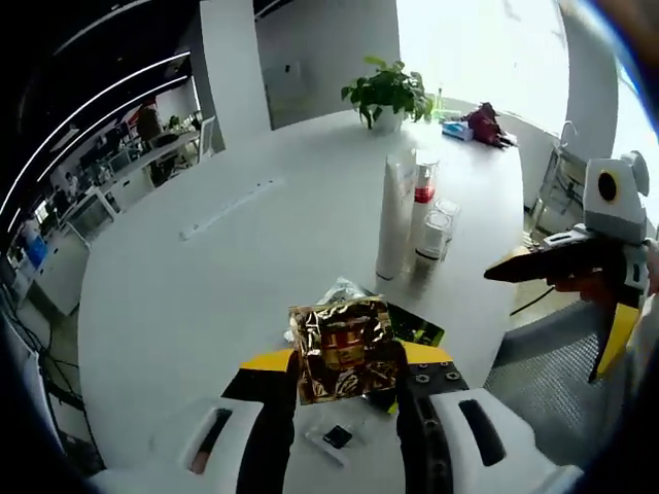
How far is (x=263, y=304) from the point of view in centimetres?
28.8

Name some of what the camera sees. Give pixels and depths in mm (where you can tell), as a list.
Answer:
- grey mesh chair [546, 371]
- red band [423, 196]
- small dark sachet [337, 436]
- potted plant [386, 93]: 690 mm
- tall white tube [394, 214]: 193 mm
- small clear jar [435, 235]

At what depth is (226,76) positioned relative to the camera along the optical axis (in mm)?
1781

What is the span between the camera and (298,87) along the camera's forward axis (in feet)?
8.335

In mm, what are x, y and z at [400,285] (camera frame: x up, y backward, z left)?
(-51, -273, -86)

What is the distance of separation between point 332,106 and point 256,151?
7.468 feet

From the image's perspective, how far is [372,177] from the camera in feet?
1.716

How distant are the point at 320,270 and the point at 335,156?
454 millimetres

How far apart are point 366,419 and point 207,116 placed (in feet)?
10.420

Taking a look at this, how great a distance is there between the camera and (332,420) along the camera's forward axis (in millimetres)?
173

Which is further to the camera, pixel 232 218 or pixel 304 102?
pixel 304 102

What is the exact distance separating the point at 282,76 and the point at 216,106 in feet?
4.078

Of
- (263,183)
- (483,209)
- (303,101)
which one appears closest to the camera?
(483,209)

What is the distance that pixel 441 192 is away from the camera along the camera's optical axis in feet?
1.496

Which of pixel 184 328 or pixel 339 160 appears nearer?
pixel 184 328

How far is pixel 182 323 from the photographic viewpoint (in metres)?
0.265

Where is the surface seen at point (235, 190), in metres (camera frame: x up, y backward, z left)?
(0.155, -0.551, 0.274)

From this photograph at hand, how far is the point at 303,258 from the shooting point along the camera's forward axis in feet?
1.128
